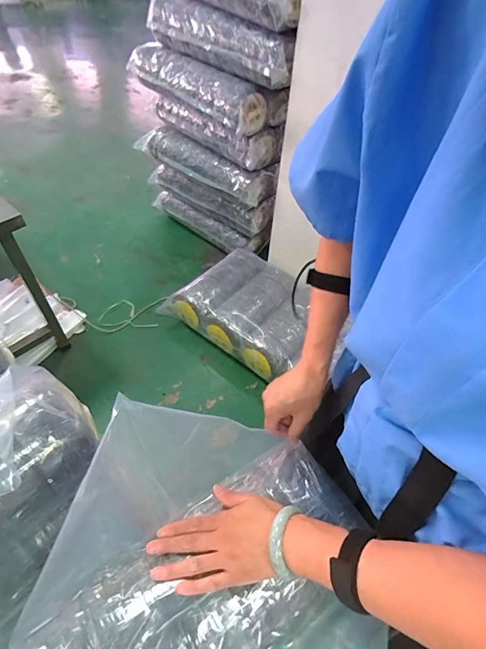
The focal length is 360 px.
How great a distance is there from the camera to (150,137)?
1.902 meters

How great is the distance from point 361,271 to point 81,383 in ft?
4.518

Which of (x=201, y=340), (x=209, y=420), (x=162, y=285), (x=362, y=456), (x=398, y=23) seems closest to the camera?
(x=398, y=23)

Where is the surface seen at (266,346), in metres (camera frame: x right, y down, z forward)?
(0.087, 0.083, 1.387)

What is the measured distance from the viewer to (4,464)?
1.597ft

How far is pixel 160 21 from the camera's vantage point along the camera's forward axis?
5.071 feet

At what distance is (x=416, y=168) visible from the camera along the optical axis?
0.259 m

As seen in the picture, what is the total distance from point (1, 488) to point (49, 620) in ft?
0.555

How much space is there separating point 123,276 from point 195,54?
1020 mm

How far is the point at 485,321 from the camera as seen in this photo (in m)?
0.177

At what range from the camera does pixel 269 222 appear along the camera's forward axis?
6.244ft

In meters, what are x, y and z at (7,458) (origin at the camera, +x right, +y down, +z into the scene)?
(-0.324, 0.184, 0.491)

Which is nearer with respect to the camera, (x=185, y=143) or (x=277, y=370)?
(x=277, y=370)

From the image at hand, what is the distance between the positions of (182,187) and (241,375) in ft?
3.537

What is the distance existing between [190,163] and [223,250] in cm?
50.2

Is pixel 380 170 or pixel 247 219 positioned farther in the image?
pixel 247 219

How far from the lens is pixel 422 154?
25.5 centimetres

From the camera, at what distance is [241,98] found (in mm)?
1389

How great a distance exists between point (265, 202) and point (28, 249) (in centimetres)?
117.4

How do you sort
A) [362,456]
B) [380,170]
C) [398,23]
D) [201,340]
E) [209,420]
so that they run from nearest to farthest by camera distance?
1. [398,23]
2. [380,170]
3. [362,456]
4. [209,420]
5. [201,340]

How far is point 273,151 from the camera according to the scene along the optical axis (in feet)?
5.445

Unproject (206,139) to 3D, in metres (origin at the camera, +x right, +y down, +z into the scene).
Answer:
(-0.176, -0.886, 1.778)

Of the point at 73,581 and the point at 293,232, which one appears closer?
the point at 73,581
